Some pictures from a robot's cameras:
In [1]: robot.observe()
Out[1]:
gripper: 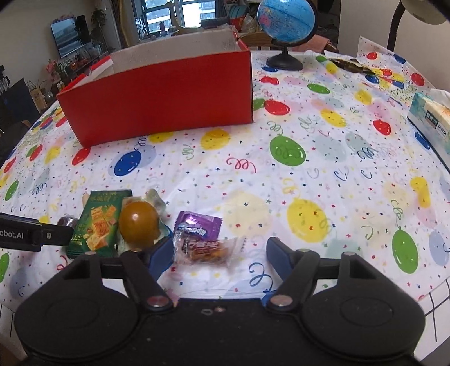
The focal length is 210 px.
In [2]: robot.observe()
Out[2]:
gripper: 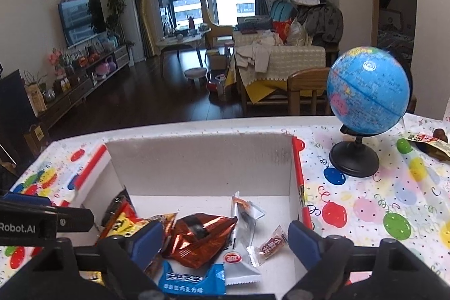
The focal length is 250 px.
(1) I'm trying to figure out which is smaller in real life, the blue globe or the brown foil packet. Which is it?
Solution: brown foil packet
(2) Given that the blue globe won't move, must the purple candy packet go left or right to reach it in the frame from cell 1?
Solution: right
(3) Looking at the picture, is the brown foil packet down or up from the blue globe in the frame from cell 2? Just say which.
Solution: down
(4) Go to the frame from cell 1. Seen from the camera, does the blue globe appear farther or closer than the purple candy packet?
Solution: farther
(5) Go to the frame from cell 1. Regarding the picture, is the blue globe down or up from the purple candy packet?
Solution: up
